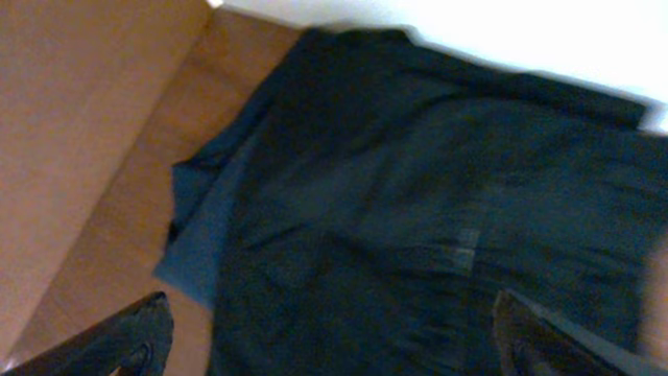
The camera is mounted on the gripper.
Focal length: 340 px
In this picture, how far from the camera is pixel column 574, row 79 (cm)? 25.5 centimetres
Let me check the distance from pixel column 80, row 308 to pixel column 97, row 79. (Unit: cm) 22.9 centimetres
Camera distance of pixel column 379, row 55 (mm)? 308 millimetres
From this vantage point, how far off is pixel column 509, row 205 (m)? 0.238 metres
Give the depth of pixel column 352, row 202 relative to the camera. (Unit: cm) 26.9 centimetres
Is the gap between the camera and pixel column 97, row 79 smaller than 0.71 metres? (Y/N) Y
